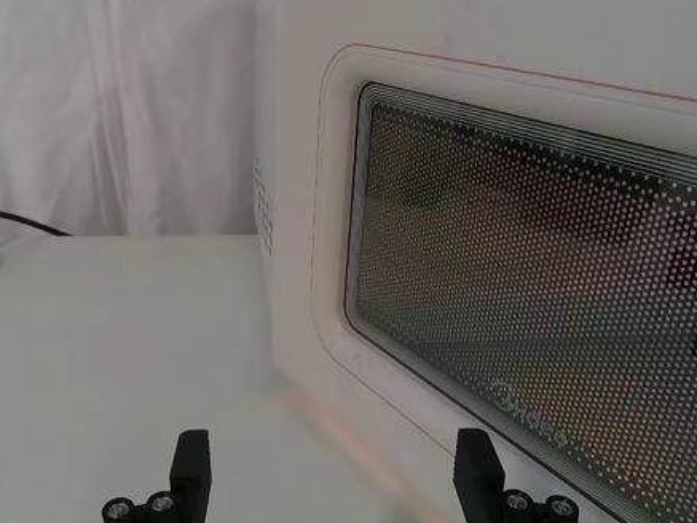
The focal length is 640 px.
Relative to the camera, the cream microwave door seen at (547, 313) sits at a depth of twenty-four centimetres.
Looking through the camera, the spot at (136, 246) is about fifty-nine centimetres away.
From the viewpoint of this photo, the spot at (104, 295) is forty-nine centimetres away.
